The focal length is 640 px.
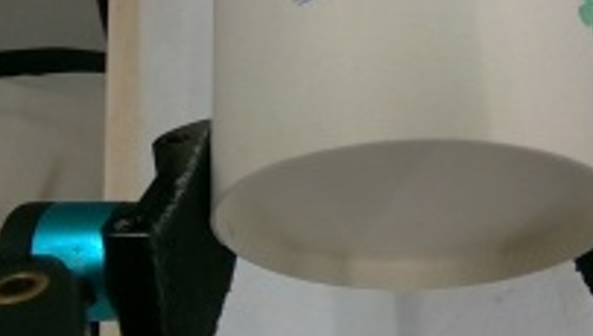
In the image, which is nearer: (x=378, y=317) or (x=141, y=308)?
(x=141, y=308)

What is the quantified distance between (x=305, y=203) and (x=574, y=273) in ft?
0.53

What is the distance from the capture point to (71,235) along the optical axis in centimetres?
7.5

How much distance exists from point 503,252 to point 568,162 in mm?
36

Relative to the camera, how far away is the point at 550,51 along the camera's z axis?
6.4 cm

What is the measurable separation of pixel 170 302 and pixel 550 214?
50 millimetres

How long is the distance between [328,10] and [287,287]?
0.16m

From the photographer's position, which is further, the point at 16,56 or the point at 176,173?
the point at 16,56

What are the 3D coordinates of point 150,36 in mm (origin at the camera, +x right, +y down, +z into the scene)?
(-58, -53, 265)

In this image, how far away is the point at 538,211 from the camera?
0.08m

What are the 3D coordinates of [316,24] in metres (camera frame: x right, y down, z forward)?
(0.002, -0.015, 0.066)

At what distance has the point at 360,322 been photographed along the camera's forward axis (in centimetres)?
20.7

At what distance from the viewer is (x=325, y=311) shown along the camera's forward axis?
210mm

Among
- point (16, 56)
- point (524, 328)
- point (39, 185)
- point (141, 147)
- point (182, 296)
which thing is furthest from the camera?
point (16, 56)

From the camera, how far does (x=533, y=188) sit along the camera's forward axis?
72 mm

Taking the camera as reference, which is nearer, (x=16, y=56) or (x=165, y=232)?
(x=165, y=232)

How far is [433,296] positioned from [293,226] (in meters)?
0.14

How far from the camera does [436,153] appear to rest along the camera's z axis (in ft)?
0.21

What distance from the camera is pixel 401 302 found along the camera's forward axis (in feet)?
0.68

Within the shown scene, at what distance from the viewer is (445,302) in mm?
207

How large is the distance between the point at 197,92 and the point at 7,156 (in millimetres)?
195

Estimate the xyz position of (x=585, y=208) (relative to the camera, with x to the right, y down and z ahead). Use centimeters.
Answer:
(3.7, 0.5, 7.9)

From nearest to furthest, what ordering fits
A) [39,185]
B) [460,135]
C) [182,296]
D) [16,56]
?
[460,135]
[182,296]
[39,185]
[16,56]
